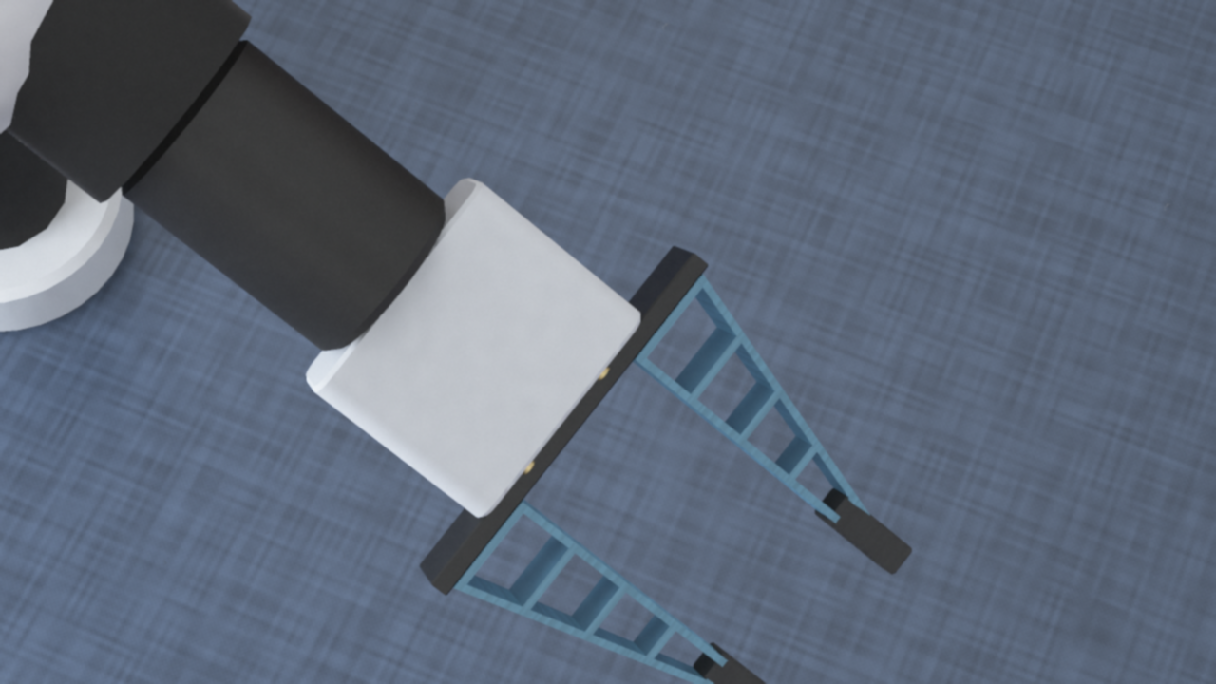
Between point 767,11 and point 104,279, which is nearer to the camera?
point 104,279

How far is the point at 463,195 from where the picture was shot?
25.95 inches

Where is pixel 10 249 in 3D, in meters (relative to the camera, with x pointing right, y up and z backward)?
(-0.262, 0.041, -1.033)

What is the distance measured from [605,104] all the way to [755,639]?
0.270 metres

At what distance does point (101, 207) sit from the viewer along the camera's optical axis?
41.00 inches

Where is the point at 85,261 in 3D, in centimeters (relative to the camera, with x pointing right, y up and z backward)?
(-22.9, 3.5, -103.4)

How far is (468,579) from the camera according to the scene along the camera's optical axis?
0.669 meters

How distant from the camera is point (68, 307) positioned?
1.051 m

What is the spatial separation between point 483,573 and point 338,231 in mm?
394

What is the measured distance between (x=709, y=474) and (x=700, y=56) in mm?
214

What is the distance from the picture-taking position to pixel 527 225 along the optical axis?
657 millimetres

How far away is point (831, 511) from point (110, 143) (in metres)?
0.235

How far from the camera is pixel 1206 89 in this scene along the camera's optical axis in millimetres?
1106

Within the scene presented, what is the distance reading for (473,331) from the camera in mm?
655

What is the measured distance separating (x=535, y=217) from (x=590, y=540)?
0.160 metres

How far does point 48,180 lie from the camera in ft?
3.344

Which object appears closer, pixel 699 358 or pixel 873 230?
pixel 699 358

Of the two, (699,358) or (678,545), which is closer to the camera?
(699,358)

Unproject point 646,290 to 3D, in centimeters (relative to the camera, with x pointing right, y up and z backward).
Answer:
(1.1, 1.5, -68.5)

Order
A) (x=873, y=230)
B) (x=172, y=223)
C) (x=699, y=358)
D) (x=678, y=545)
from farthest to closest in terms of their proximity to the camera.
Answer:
(x=873, y=230), (x=678, y=545), (x=699, y=358), (x=172, y=223)

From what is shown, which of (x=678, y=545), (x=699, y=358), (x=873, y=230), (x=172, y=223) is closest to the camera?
(x=172, y=223)

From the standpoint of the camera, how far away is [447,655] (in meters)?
0.987

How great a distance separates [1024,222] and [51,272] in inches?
17.16
